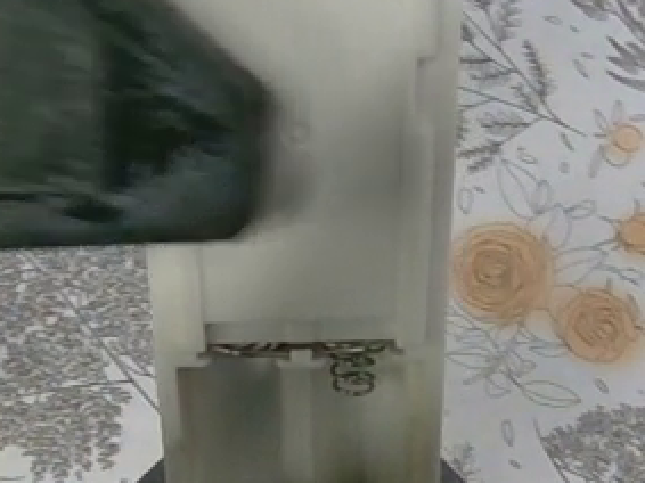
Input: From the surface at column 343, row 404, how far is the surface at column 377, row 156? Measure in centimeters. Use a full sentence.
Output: The estimated distance from the surface at column 377, row 156 to the surface at column 343, row 404 is 2.6 cm.
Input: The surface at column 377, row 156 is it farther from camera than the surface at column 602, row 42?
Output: No.
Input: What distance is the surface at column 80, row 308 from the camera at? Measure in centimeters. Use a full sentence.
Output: The camera sees the surface at column 80, row 308 at a depth of 38.3 cm.
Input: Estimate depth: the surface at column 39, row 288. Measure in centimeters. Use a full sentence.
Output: The surface at column 39, row 288 lies at roughly 38.8 cm from the camera.
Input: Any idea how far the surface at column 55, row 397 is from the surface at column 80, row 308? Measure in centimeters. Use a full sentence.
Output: Between the surface at column 55, row 397 and the surface at column 80, row 308, the distance is 3.6 cm.
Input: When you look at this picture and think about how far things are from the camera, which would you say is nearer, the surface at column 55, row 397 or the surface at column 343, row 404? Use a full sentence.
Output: Looking at the surface at column 55, row 397 and the surface at column 343, row 404, the camera sits closer to the surface at column 343, row 404.
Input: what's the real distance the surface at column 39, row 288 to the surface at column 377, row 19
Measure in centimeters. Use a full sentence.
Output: The estimated distance from the surface at column 377, row 19 to the surface at column 39, row 288 is 32.3 cm.
